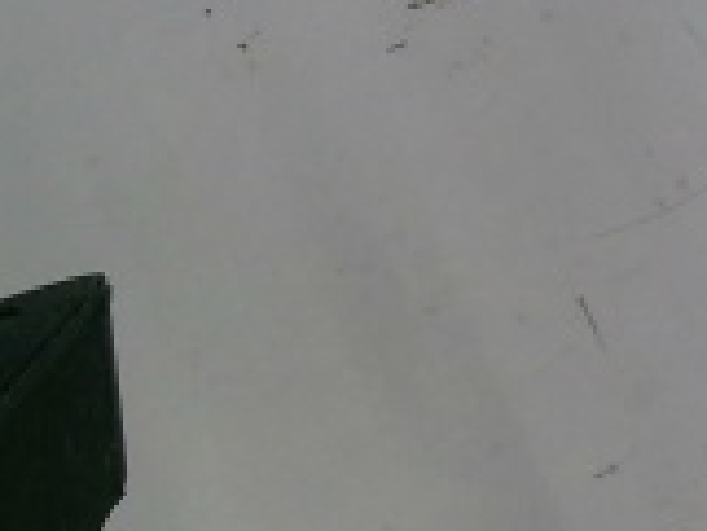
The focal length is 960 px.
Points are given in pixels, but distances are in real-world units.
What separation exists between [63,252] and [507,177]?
0.118 meters

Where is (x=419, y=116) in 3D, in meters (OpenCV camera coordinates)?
(0.018, -0.040, 0.256)

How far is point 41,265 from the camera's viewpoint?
255 mm

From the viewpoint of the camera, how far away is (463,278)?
0.251 m

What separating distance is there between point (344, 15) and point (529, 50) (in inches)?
2.00

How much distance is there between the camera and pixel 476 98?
10.08 inches

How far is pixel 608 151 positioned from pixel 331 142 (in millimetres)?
74

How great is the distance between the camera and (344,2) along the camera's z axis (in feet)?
0.851

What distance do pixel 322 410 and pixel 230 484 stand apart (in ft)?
0.099

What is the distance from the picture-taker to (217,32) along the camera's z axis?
0.259 metres

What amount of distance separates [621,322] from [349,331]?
0.072 m

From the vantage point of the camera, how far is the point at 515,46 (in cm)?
25.7

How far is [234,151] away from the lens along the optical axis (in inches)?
10.09

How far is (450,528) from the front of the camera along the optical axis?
0.245 meters

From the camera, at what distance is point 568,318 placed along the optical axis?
0.250 m

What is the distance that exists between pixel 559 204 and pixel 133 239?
11.3 centimetres

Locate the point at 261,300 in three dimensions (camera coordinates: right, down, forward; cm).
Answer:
(-2.3, 0.9, 25.2)

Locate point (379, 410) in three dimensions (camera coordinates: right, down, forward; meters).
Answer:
(0.007, 0.038, 0.249)
